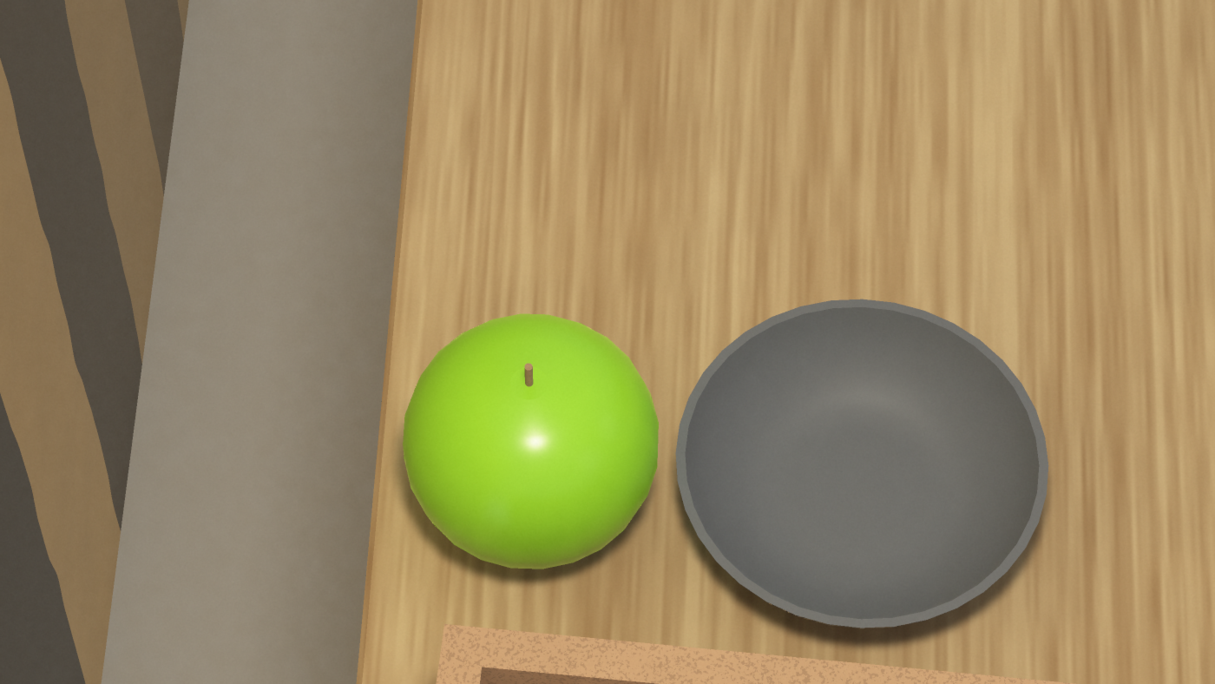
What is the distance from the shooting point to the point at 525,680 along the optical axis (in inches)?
41.79

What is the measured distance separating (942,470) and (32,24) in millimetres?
611

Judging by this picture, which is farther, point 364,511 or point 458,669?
point 364,511

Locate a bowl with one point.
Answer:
(862, 463)

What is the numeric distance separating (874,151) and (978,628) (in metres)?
0.182

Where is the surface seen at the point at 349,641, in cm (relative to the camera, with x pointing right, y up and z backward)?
(-13.7, -15.9, -190.6)

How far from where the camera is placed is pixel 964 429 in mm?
1171

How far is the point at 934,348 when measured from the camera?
1.173 meters

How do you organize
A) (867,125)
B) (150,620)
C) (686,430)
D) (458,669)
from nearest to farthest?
(458,669) → (686,430) → (867,125) → (150,620)

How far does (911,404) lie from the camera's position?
117.8 centimetres

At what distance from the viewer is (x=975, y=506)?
115.9 cm

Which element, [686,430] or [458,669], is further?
[686,430]

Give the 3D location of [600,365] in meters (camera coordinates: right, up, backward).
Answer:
(-0.002, -0.007, -1.115)

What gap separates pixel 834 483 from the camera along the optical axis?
3.828 feet

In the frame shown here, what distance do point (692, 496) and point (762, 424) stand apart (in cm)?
4.8

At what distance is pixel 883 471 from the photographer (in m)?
1.169

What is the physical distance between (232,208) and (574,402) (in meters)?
0.964

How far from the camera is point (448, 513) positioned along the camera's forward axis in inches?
43.86
